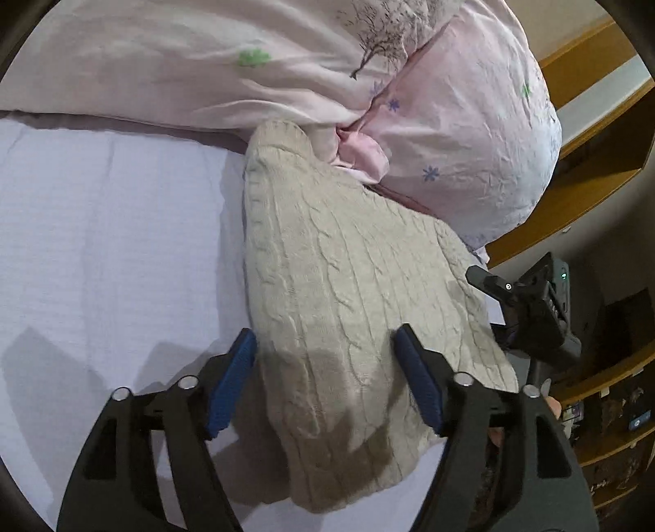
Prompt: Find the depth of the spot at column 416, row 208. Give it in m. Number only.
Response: 0.344

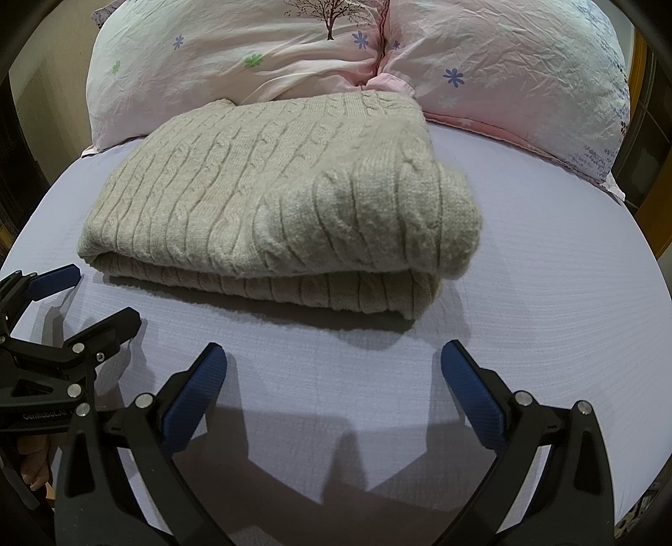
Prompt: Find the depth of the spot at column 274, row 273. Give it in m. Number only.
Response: 0.101

